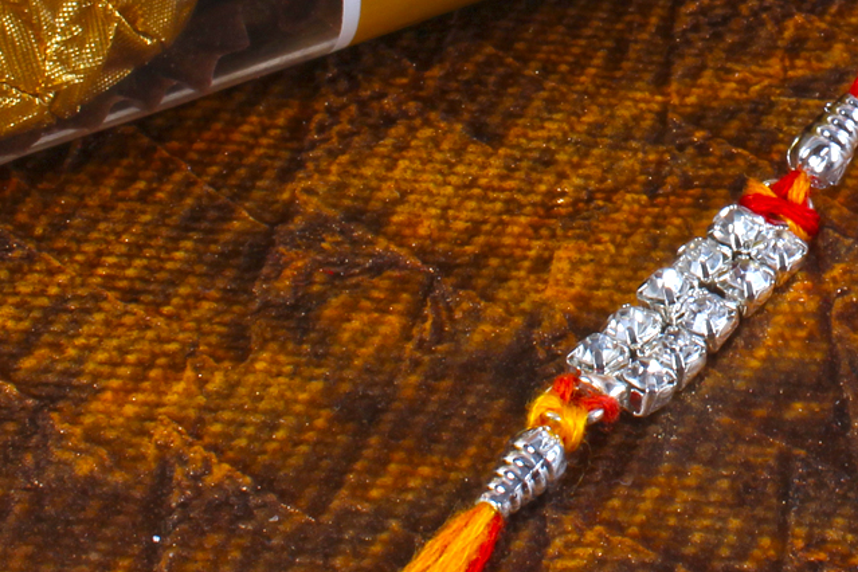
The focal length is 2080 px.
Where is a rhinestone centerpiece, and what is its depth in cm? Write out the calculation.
Position in the image: (688, 310)
Edges: (599, 391), (784, 227)
Span in pixels = sqrt((784 - 599)^2 + (391 - 227)^2) = 247 px
Actual span: about 1.5 cm
Depth = focal length * actual span / span in pixels = 2080 * 1.5 / 247 = 12.6 cm
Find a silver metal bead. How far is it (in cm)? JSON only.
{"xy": [525, 471], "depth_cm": 11.9}
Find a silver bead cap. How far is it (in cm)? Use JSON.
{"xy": [830, 141], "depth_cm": 12.9}
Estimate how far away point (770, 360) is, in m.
0.13
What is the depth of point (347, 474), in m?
0.12
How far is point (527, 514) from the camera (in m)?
0.12
